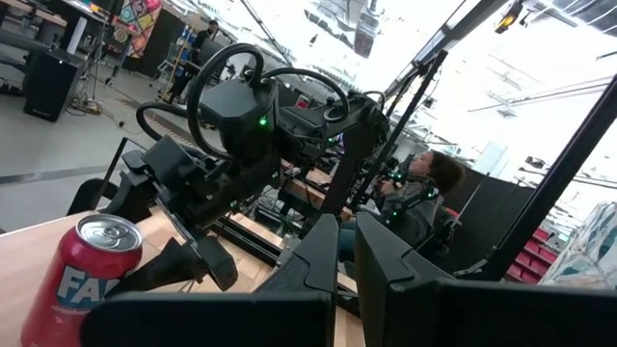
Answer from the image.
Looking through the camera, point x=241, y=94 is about 313 mm away.
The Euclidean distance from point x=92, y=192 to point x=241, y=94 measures 443 mm.
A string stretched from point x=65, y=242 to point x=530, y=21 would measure 3704 mm.
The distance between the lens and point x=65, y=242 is 266 mm.
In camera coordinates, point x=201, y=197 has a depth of 310 mm.
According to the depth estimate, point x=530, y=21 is 2830 mm from the camera.
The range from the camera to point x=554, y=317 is 36 mm.
